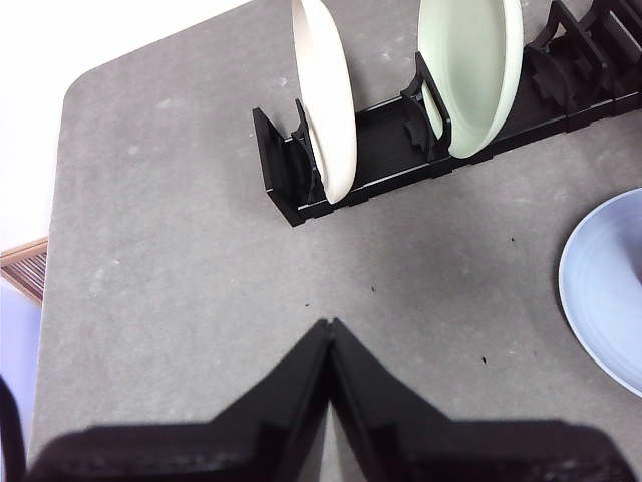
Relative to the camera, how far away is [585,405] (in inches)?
14.94

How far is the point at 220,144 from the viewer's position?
0.62 m

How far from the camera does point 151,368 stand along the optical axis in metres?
0.51

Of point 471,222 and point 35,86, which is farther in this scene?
point 35,86

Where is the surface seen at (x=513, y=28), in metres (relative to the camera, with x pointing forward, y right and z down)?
(0.342, 0.138, -0.159)

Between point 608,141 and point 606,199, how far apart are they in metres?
0.07

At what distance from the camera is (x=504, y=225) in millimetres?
466

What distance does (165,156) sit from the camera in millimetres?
643

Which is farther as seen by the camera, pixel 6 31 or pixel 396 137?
pixel 6 31

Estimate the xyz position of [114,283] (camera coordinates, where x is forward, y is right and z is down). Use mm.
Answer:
(570, -266, 52)

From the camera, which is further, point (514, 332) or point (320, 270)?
point (320, 270)

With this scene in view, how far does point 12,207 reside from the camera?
3.374 ft

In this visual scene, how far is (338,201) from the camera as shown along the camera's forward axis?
0.52 m

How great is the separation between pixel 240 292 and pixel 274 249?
6.2 cm

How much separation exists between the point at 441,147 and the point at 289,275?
0.22 metres

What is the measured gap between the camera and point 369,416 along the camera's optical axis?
7.9cm

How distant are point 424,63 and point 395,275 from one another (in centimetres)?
22.6
